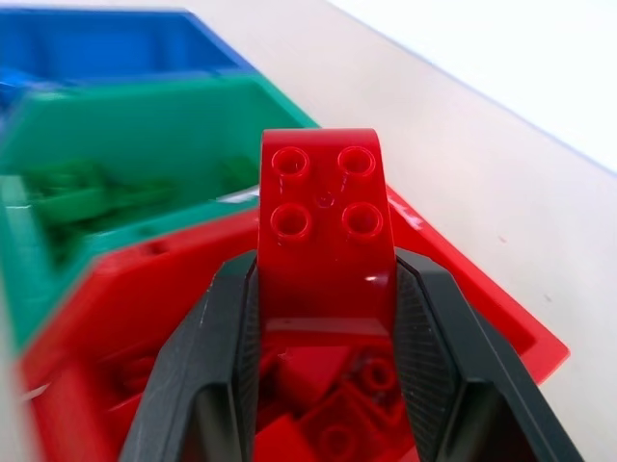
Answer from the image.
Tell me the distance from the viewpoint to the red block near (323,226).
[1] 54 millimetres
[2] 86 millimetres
[2]
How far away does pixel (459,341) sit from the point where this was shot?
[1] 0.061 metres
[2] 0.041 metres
[1]
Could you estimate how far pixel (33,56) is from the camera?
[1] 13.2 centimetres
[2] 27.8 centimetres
[2]
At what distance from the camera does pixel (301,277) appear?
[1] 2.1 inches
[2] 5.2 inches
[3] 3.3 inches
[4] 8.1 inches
[3]
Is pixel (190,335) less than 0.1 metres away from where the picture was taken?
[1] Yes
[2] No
[1]
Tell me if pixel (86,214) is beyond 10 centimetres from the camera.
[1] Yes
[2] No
[1]
